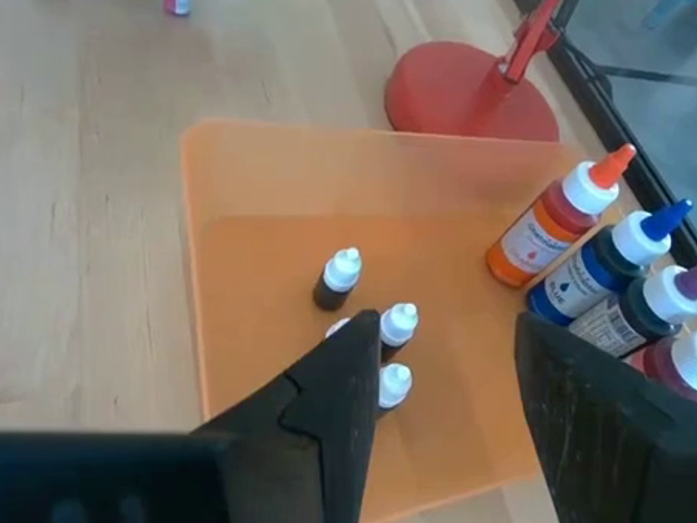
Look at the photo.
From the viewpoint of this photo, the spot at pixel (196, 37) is 372 mm away.
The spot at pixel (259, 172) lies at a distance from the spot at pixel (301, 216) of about 46 mm.
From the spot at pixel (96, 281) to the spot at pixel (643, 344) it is 287 mm.
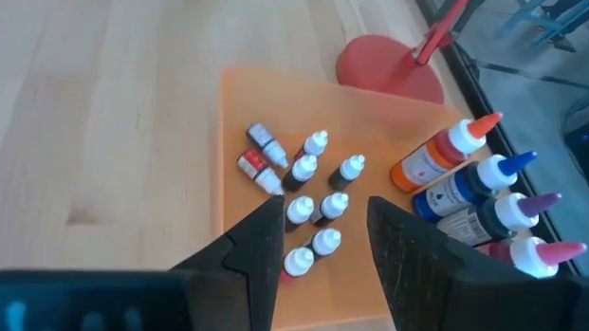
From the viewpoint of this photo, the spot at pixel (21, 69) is 245 mm away.
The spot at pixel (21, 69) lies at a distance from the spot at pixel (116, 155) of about 105 mm.
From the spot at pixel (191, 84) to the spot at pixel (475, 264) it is 292 mm.
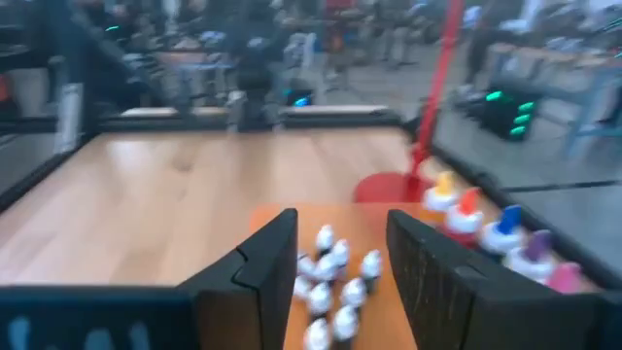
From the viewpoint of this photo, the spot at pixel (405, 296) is 89 mm away.
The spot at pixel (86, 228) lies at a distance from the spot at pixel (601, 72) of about 4258 mm.
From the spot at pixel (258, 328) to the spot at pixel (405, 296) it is 46 mm.
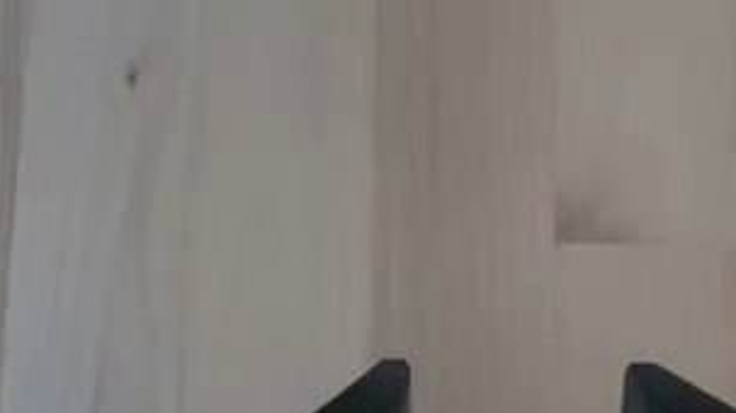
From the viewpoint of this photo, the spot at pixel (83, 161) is 212 mm away.
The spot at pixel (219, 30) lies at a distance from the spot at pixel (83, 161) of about 49 mm.
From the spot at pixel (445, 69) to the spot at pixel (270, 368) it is 89 mm.
